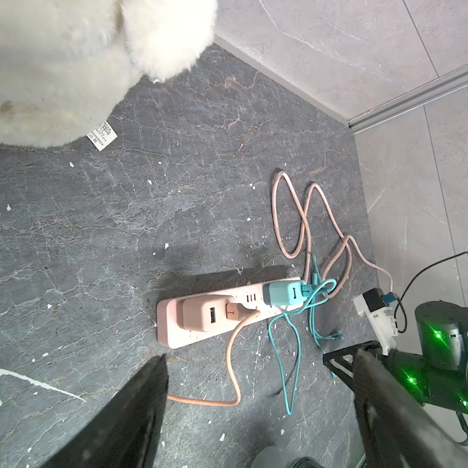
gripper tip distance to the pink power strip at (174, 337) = 187 millimeters
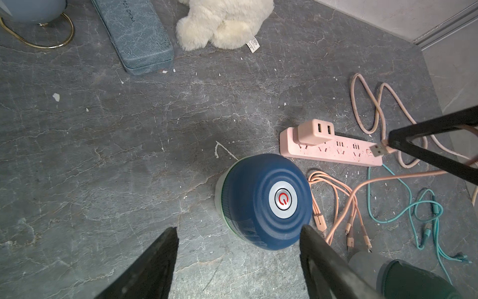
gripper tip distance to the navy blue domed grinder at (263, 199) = 50 millimeters
